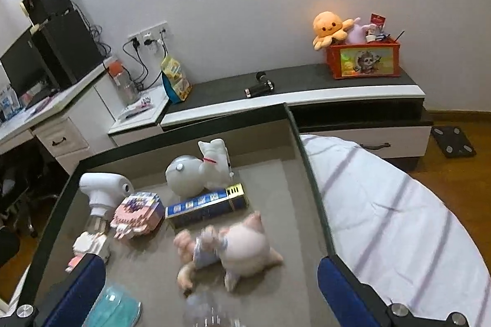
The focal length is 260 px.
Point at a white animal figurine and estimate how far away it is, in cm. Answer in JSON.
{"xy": [202, 166], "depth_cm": 24.5}
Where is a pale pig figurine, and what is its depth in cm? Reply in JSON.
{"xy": [235, 245], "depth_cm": 17.8}
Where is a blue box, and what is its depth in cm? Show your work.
Position in the image: (206, 205)
Edge pixels: (165, 218), (245, 195)
Size in pixels = sqrt((245 - 165)^2 + (218 - 195)^2) = 83 px
Physical size: about 7.9 cm
Distance from the camera = focal length * physical size / size in pixels = 260 * 7.9 / 83 = 24.7 cm
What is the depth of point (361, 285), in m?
0.077
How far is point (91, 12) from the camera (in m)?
1.062
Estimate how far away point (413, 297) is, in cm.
13.0
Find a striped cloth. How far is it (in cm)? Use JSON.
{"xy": [400, 215], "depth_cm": 17.8}
